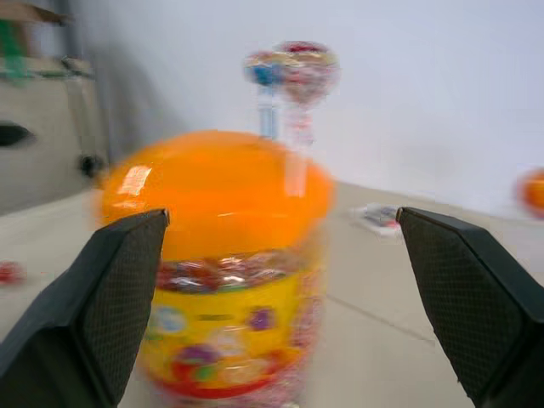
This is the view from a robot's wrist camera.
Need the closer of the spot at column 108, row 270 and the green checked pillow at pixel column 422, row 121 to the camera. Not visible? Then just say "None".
None
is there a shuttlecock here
No
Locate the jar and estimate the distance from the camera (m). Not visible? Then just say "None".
column 222, row 280, 0.154 m
